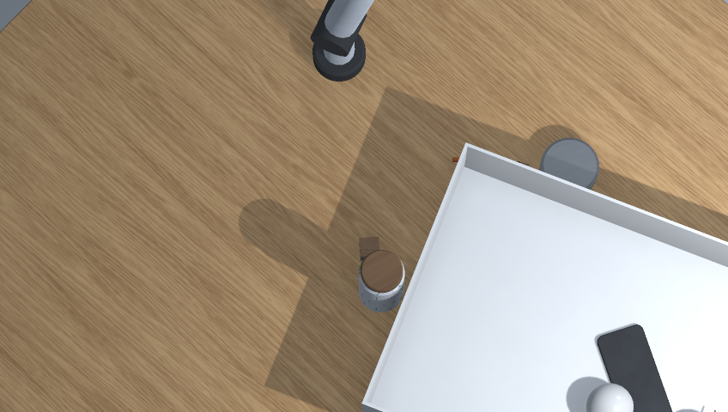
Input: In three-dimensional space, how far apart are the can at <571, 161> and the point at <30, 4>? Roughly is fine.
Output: 0.8 meters.
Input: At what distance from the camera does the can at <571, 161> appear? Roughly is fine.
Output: 3.8 meters.
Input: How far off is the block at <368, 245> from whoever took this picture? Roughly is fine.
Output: 3.8 meters.
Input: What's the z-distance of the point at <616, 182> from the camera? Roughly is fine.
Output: 3.8 meters.
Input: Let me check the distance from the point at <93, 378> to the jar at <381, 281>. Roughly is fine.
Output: 0.5 meters.
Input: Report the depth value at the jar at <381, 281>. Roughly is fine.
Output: 3.6 meters.
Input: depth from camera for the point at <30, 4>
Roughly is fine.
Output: 3.9 meters.
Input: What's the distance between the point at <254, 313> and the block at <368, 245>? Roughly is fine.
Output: 0.2 meters.
